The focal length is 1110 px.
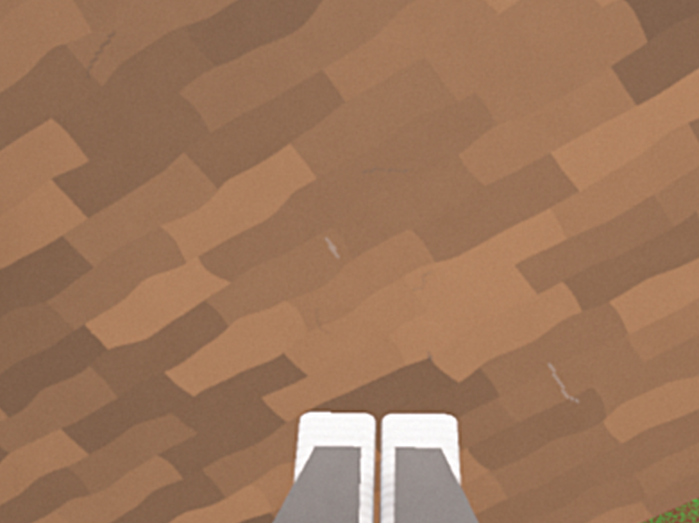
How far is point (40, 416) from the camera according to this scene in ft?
1.030

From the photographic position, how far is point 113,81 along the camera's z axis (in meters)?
0.257

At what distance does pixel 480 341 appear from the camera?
29.5cm

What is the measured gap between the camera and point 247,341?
0.297 metres

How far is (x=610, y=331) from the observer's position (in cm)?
29.2

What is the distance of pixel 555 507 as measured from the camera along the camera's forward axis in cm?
33.0
